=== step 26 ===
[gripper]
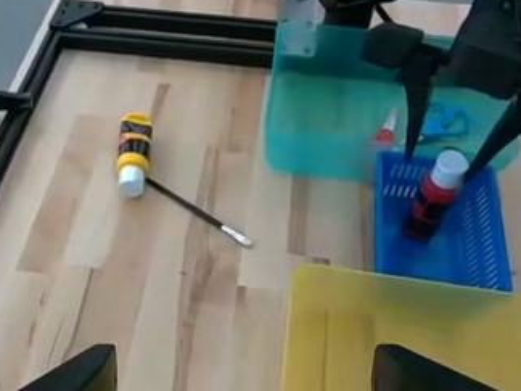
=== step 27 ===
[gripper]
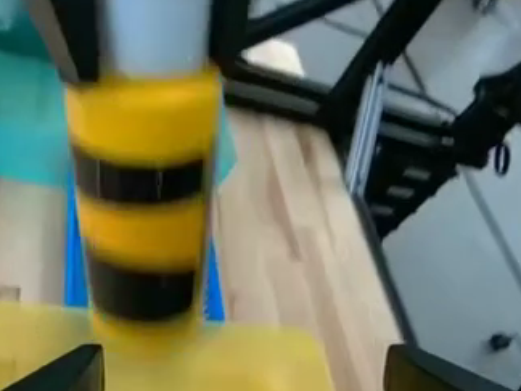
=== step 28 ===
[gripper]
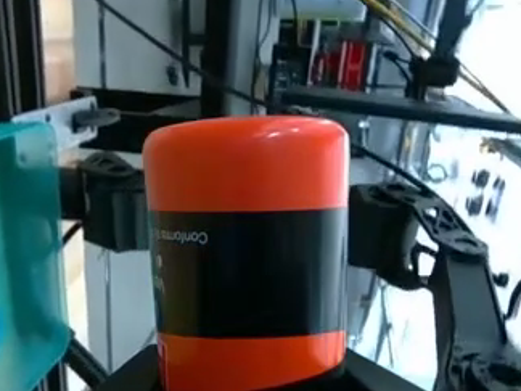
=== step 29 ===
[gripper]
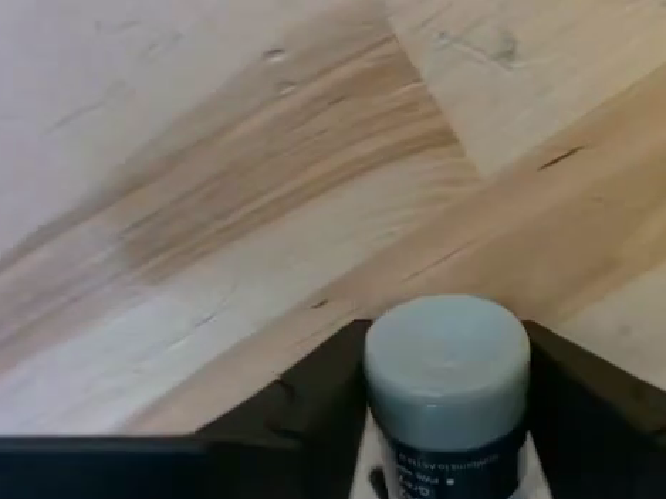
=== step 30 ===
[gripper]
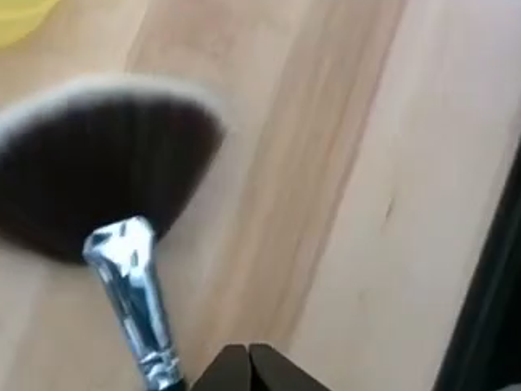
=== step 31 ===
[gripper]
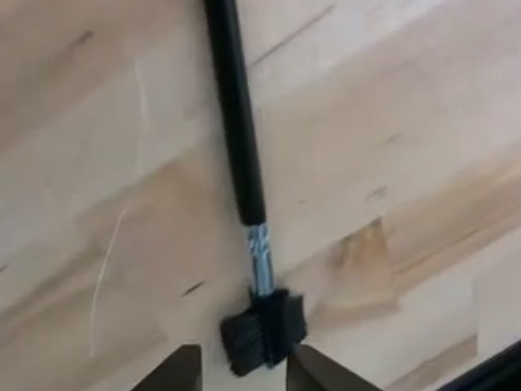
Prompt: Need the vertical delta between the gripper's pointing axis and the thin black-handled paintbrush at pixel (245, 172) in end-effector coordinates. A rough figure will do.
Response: 4 cm up in the tool frame.

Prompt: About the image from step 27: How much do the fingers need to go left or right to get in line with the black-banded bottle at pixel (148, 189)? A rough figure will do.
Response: Best guess: 2 cm to the left.

